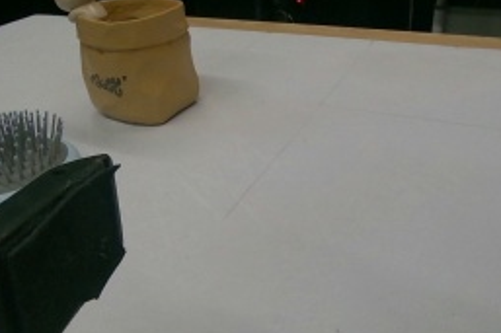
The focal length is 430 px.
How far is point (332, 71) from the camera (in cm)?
37.8
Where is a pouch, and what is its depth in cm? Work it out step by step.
Location: (139, 57)
Opposite edges: (83, 67), (191, 54)
Apparent span = √((191 − 83)² + (67 − 54)²) = 109 px
Actual span ≈ 7.7 cm
Distance from the camera = focal length × actual span / apparent span = 430 × 7.7 / 109 = 30.4 cm
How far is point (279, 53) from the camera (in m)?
0.423
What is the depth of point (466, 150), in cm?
26.2
